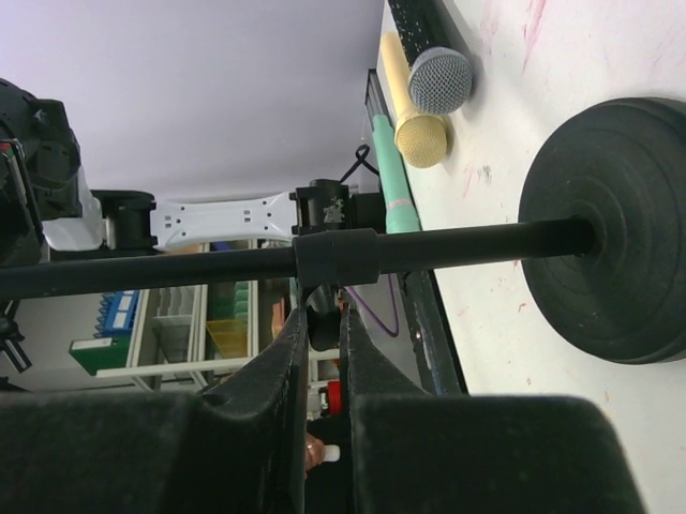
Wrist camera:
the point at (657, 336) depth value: 157 millimeters.
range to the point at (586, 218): 187 millimeters.
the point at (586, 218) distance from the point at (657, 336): 57 millimeters.
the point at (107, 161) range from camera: 850 millimeters.
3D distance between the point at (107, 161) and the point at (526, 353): 870 millimeters.
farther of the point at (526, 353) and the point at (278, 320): The point at (278, 320).
